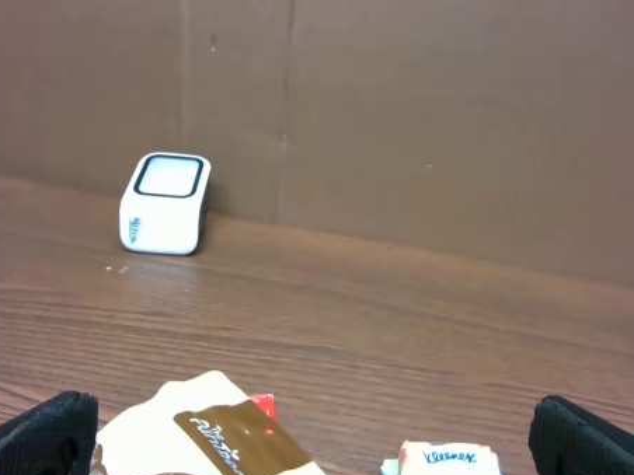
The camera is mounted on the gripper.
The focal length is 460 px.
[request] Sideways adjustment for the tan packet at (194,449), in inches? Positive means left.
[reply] 2.8
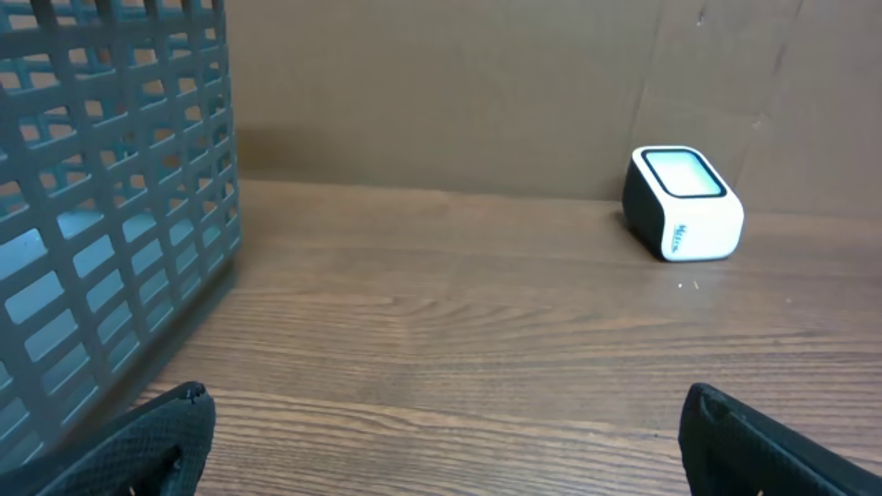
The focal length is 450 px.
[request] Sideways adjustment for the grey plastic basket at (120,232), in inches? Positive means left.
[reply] 7.1
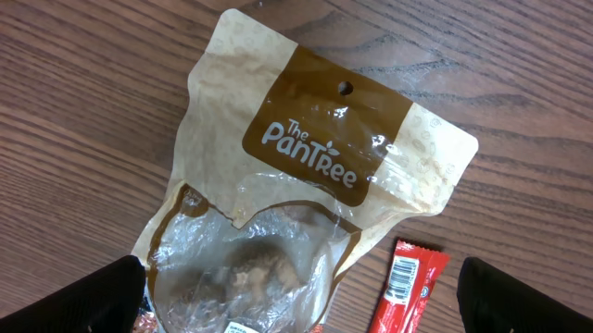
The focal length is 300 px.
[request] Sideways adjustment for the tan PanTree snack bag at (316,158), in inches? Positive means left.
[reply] -0.4
